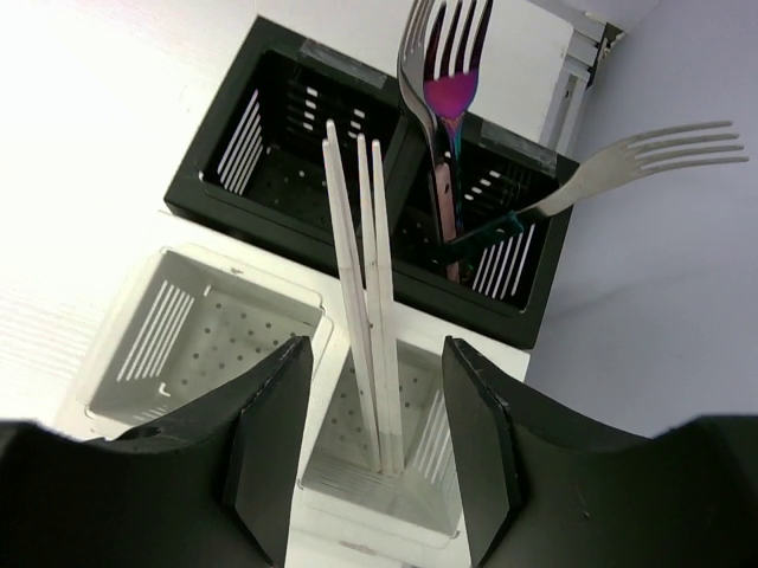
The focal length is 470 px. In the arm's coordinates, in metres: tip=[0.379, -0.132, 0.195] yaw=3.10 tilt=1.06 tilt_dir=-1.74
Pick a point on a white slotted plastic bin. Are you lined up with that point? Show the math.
White slotted plastic bin: pixel (178, 344)
Going straight down, the gripper lands at: (346, 354)
Gap right in the picture ≈ -0.089 m
Gap up in the picture ≈ 0.008 m
Picture right, in the arm's axes = (cos(yaw), sin(yaw)) = (cos(3.10), sin(3.10)) = (-0.999, 0.042)
Picture up, in the arm's axes = (-sin(yaw), cos(yaw)) = (-0.042, -0.999)
Move = gap right × picture right + gap up × picture up = -0.089 × (-0.999, 0.042) + 0.008 × (-0.042, -0.999) = (0.089, -0.012) m
Target = tip + move = (0.379, -0.132) + (0.089, -0.012) = (0.468, -0.144) m
Distance to move = √(0.089² + (-0.012)²) = 0.090 m
Lined up (within 0.02 m)? 0.090 ≥ 0.02, so no
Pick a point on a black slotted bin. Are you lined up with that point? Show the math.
Black slotted bin: pixel (213, 206)
Going straight down, the gripper lands at: (346, 354)
Gap right in the picture ≈ -0.061 m
Gap up in the picture ≈ 0.065 m
Picture right, in the arm's axes = (cos(yaw), sin(yaw)) = (cos(3.10), sin(3.10)) = (-0.999, 0.042)
Picture up, in the arm's axes = (-sin(yaw), cos(yaw)) = (-0.042, -0.999)
Move = gap right × picture right + gap up × picture up = -0.061 × (-0.999, 0.042) + 0.065 × (-0.042, -0.999) = (0.058, -0.067) m
Target = tip + move = (0.379, -0.132) + (0.058, -0.067) = (0.437, -0.199) m
Distance to move = √(0.058² + (-0.067)²) = 0.089 m
Lined up (within 0.02 m)? 0.089 ≥ 0.02, so no
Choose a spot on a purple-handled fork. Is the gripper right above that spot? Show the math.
Purple-handled fork: pixel (444, 83)
Going straight down, the gripper lands at: (346, 354)
Gap right in the picture ≈ 0.041 m
Gap up in the picture ≈ 0.123 m
Picture right, in the arm's axes = (cos(yaw), sin(yaw)) = (cos(3.10), sin(3.10)) = (-0.999, 0.042)
Picture up, in the arm's axes = (-sin(yaw), cos(yaw)) = (-0.042, -0.999)
Move = gap right × picture right + gap up × picture up = 0.041 × (-0.999, 0.042) + 0.123 × (-0.042, -0.999) = (-0.046, -0.121) m
Target = tip + move = (0.379, -0.132) + (-0.046, -0.121) = (0.333, -0.253) m
Distance to move = √((-0.046)² + (-0.121)²) = 0.129 m
Lined up (within 0.02 m)? 0.129 ≥ 0.02, so no
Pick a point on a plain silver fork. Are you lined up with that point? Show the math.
Plain silver fork: pixel (640, 153)
Going straight down, the gripper lands at: (346, 354)
Gap right in the picture ≈ 0.125 m
Gap up in the picture ≈ 0.088 m
Picture right, in the arm's axes = (cos(yaw), sin(yaw)) = (cos(3.10), sin(3.10)) = (-0.999, 0.042)
Picture up, in the arm's axes = (-sin(yaw), cos(yaw)) = (-0.042, -0.999)
Move = gap right × picture right + gap up × picture up = 0.125 × (-0.999, 0.042) + 0.088 × (-0.042, -0.999) = (-0.129, -0.083) m
Target = tip + move = (0.379, -0.132) + (-0.129, -0.083) = (0.250, -0.215) m
Distance to move = √((-0.129)² + (-0.083)²) = 0.153 m
Lined up (within 0.02 m)? 0.153 ≥ 0.02, so no
